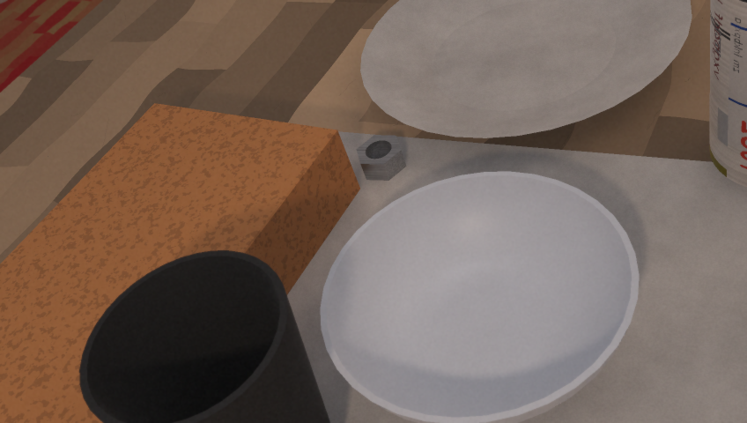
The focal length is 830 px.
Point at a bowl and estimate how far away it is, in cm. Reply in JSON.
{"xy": [480, 299], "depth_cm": 41.2}
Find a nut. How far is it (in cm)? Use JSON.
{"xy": [380, 158], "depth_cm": 49.4}
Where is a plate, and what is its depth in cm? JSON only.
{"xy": [516, 61], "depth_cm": 54.2}
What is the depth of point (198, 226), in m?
0.44
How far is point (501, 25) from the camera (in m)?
0.58
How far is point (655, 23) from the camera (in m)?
0.51
